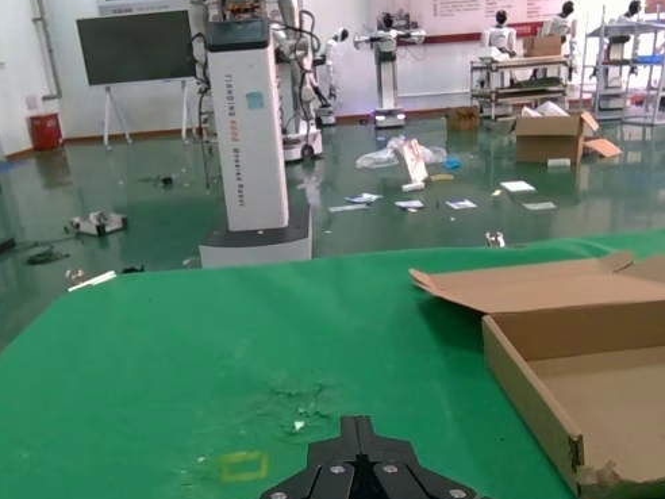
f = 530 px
- depth from camera for point (329, 154)
Give it in m.
- approx. 5.00 m
- Please report the distance between the lens and point (511, 195). Give it in m.
- approx. 3.57 m
- Depth-wise, how much farther is point (279, 0) than point (627, 475) (m)?
- approx. 2.93 m
- Estimate depth: point (546, 189). Give it in m.
- approx. 3.58 m
- Camera distance of point (61, 107) (m)?
- approx. 6.24 m
- Find the depth of point (461, 298). Give it in m.
- approx. 0.59 m
- what is distance between point (511, 195) and point (329, 154)
Give it in m.
- approx. 1.96 m
